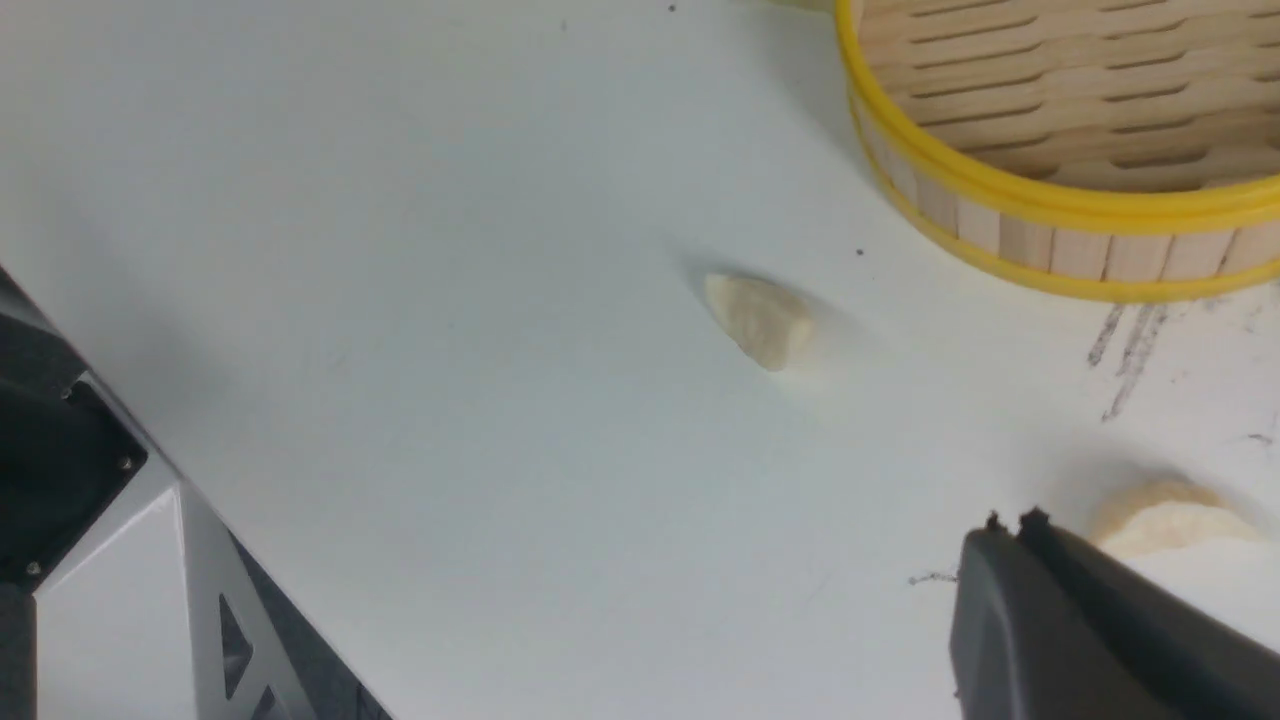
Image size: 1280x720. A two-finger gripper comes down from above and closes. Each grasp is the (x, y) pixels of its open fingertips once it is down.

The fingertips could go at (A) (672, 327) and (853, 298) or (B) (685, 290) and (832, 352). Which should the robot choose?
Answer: B

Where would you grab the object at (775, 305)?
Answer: [[699, 264], [826, 368]]

